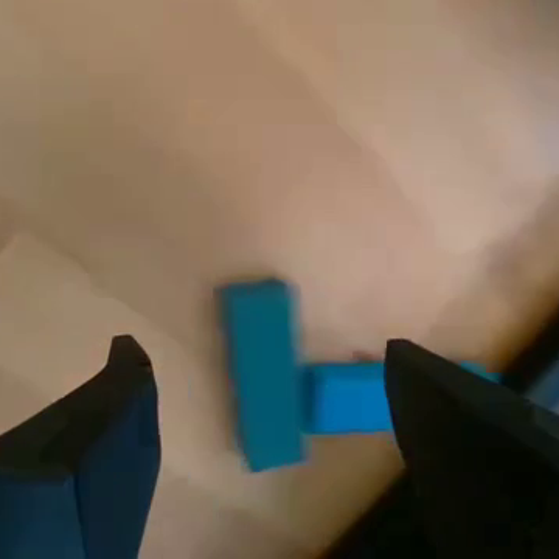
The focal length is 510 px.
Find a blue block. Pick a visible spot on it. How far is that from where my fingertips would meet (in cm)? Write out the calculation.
Where the fingertips would meet: at (285, 367), depth ≈ 10.9 cm
Blue block: at (256, 303), depth ≈ 17.7 cm
Ahead = object depth − fingertip depth = 17.7 − 10.9 = 6.8 cm
Right of the fingertips ≈ -0.3 cm
Down from the fingertips ≈ -1.1 cm
Distance = √(ahead² + right² + down²) = √(6.8² + (-0.3)² + (-1.1)²) = 6.9 cm
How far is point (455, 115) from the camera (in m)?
0.182
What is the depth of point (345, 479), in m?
0.219
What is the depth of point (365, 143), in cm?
17.9
